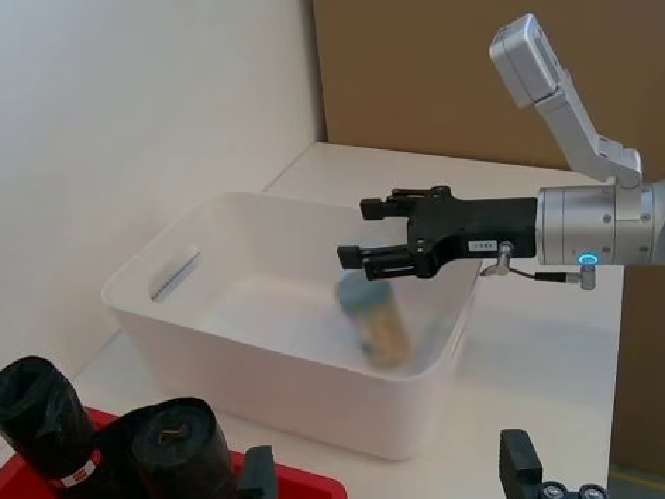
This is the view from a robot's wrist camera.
closer one? point (499, 419) / point (159, 161) Answer: point (499, 419)
closer one? point (55, 55) / point (612, 440) Answer: point (55, 55)
closer one? point (181, 271) / point (655, 307) Answer: point (181, 271)
What's the camera's distance to point (234, 216) (centimetres)? Answer: 60.1
what is distance between point (159, 161) and point (55, 55)
Measure in centimetres. Answer: 15.8
Can you estimate how far point (499, 419) is from point (234, 216) (centimetres)? Answer: 33.6
